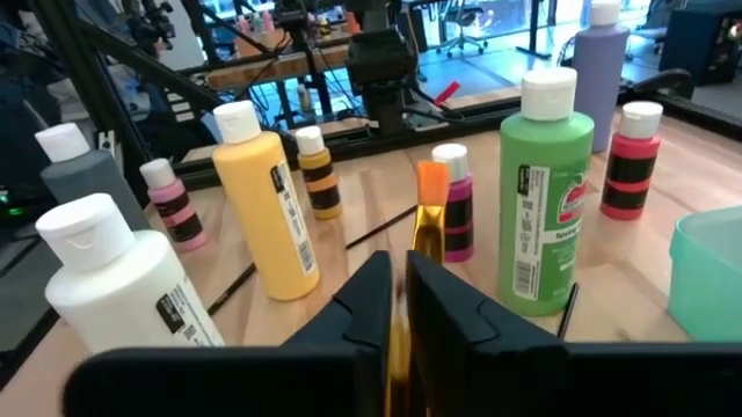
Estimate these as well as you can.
1. Select the object that is smaller in real life: the yellow bottle at column 267, row 217 or the white cap at column 548, row 95. Format: JSON
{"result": "white cap"}
2. The white bottle at column 131, row 298 is where the yellow bottle at column 267, row 217 needs to go. Does it have to move closer to the camera or farther from the camera? Format: JSON
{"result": "closer"}
3. So in this shot, is the white bottle at column 131, row 298 right or left of the yellow bottle at column 267, row 217? Format: JSON
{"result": "left"}
4. Across the image, toward the white bottle at column 131, row 298, which way does the white cap at column 548, row 95 need to go? Left or right? Format: JSON
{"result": "left"}
5. Up or down: where is the yellow bottle at column 267, row 217 in the image relative to the white bottle at column 131, row 298? Format: JSON
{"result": "up"}
6. Taking the white cap at column 548, row 95 as the starting point, is the white bottle at column 131, row 298 up or down in the frame? Format: JSON
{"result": "down"}
